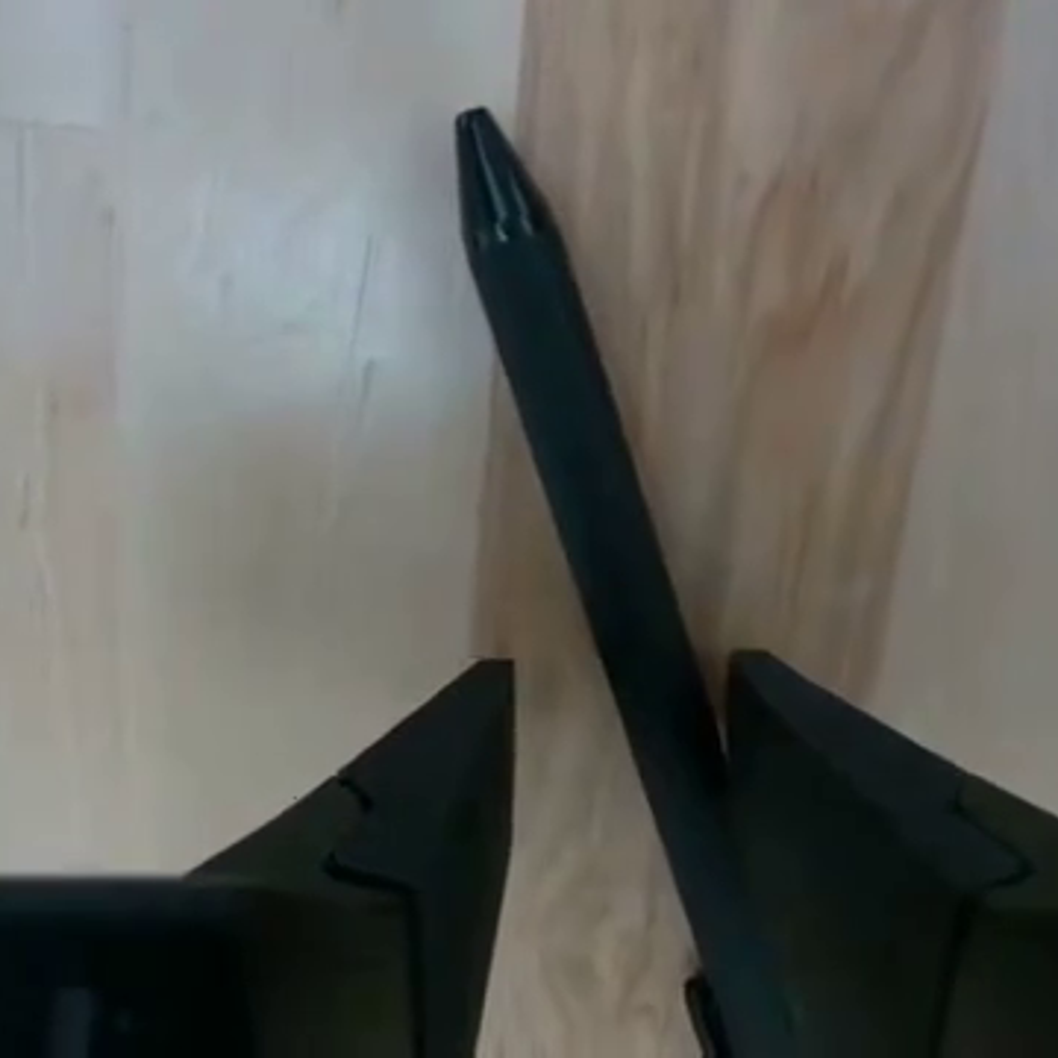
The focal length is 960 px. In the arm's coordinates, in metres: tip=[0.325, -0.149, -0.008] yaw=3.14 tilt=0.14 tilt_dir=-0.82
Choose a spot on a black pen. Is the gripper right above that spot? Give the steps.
Black pen: pixel (577, 486)
Spot straight below the gripper: (627, 704)
Gap right in the picture ≈ -0.005 m
Gap up in the picture ≈ 0.027 m
Picture right, in the arm's axes = (cos(yaw), sin(yaw)) = (cos(3.14), sin(3.14)) = (-1.000, 0.002)
Picture up, in the arm's axes = (-sin(yaw), cos(yaw)) = (-0.002, -1.000)
Move = gap right × picture right + gap up × picture up = -0.005 × (-1.000, 0.002) + 0.027 × (-0.002, -1.000) = (0.005, -0.027) m
Goal = tip + move = (0.325, -0.149) + (0.005, -0.027) = (0.330, -0.176) m
Distance to move = √(0.005² + (-0.027)²) = 0.027 m
Lined up (within 0.02 m)? 0.027 ≥ 0.02, so no
